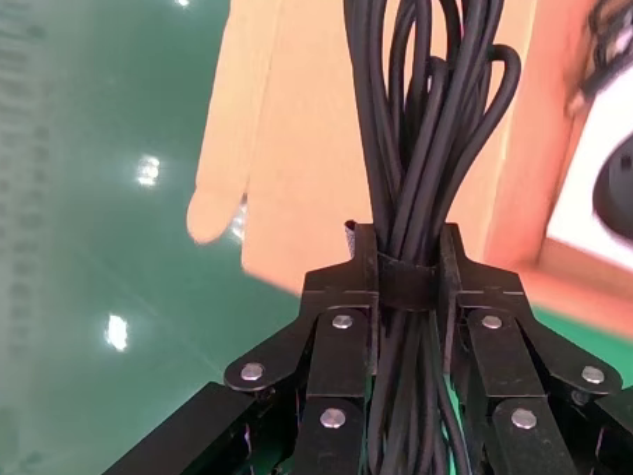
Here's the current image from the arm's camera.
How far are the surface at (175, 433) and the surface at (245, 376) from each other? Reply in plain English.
Close to 17 millimetres.
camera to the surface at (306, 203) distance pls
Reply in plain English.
Roughly 362 millimetres.
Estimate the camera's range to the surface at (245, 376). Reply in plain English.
Approximately 108 millimetres.
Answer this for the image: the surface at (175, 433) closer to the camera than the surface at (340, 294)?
Yes.
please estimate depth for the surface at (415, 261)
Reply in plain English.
The surface at (415, 261) sits about 153 millimetres away.
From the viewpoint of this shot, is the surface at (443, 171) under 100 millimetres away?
No.
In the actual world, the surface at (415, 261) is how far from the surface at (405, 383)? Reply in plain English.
Looks like 32 millimetres.
